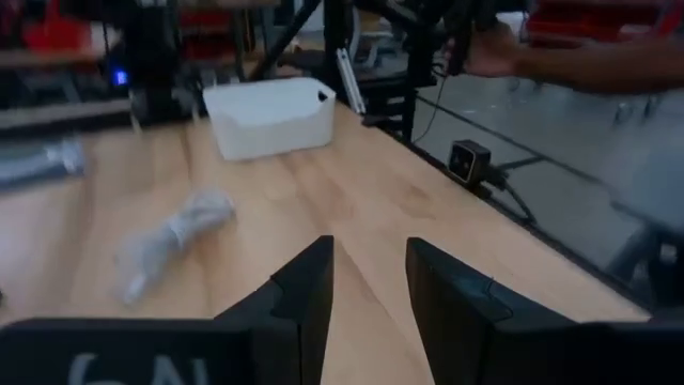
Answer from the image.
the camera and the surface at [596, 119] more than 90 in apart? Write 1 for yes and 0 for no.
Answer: 1
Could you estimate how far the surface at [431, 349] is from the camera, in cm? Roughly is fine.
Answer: Roughly 9 cm.
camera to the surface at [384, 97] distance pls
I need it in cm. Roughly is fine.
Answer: 83 cm, roughly.
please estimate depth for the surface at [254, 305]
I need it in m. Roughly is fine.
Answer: Roughly 0.06 m.
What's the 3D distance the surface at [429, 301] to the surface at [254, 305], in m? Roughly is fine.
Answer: My estimate is 0.04 m.
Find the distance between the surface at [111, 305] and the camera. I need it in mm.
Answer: That's 296 mm.
